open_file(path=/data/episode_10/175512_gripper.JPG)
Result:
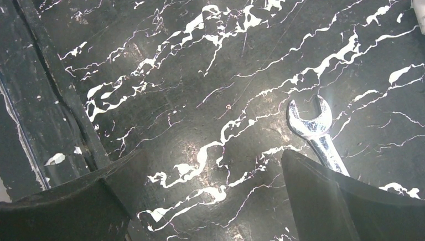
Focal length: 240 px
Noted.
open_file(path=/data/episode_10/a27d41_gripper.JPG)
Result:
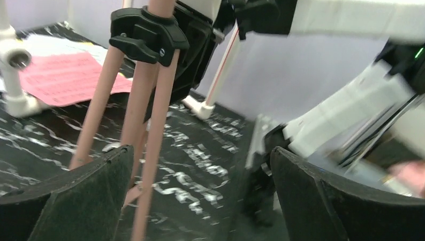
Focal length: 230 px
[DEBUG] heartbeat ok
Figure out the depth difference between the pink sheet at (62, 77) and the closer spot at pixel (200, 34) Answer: 0.310 metres
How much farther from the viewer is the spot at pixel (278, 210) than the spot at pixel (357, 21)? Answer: 0.201 metres
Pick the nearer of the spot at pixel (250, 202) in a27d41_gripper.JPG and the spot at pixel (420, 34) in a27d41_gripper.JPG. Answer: the spot at pixel (420, 34) in a27d41_gripper.JPG
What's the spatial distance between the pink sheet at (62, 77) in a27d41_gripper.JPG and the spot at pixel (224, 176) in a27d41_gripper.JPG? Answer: 0.464 metres
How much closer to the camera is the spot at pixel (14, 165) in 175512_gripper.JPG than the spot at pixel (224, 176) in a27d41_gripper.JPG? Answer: 0.201 metres
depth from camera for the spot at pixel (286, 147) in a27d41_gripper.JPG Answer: 0.439 metres
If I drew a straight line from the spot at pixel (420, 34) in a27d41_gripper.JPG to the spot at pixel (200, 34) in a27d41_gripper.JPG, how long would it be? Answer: 0.287 metres
